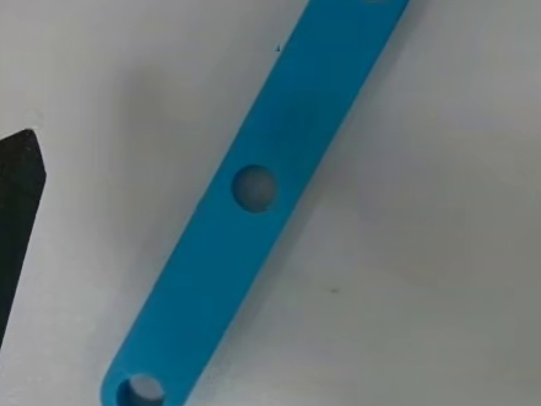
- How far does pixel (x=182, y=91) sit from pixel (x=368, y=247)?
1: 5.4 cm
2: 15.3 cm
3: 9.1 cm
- 1
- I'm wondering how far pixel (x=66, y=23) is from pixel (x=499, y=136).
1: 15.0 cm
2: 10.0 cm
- 2
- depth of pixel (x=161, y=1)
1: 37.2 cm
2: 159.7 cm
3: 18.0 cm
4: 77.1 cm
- 3
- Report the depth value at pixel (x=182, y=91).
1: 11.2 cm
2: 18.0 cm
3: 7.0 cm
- 2
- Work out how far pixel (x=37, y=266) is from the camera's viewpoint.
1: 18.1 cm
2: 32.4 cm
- 1
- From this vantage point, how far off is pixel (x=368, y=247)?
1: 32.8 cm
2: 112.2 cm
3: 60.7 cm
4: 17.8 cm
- 4
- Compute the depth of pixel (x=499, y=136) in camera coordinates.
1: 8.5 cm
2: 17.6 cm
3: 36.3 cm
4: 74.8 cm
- 2
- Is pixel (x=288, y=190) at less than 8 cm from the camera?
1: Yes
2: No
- 2
